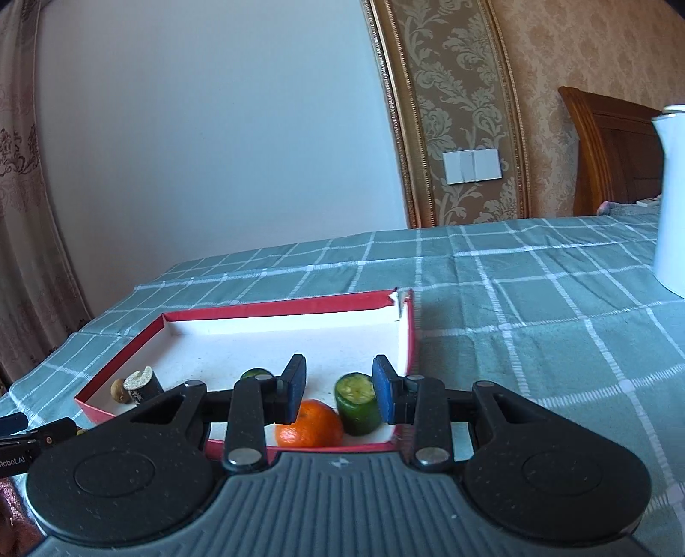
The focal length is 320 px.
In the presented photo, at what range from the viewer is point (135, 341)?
0.331 meters

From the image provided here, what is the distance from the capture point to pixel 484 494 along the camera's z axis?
0.141 feet

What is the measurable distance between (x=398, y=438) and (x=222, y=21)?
1.078m

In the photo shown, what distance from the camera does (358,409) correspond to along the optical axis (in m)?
0.194

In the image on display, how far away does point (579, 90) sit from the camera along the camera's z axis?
2.294 feet

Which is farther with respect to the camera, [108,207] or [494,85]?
[108,207]

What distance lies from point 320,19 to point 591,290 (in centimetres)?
90.7

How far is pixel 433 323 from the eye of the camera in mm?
314

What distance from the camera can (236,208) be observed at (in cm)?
88.5

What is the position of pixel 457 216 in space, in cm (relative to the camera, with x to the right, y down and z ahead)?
(32.9, -19.5, 83.9)

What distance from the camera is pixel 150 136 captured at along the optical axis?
792mm

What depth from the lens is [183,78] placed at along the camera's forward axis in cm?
73.1

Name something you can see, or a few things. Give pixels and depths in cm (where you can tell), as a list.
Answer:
- white jug (670, 202)
- green half fruit (254, 374)
- white floor (285, 340): 33.3 cm
- wooden headboard (612, 146)
- wall switch (471, 166): 78.6 cm

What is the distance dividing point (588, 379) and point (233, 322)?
14.51 inches

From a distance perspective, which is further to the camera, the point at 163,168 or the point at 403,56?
the point at 163,168

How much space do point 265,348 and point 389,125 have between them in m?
0.665

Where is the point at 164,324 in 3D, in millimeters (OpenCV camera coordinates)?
(-236, 52, 386)

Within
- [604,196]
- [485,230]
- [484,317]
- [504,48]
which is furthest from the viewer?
[604,196]
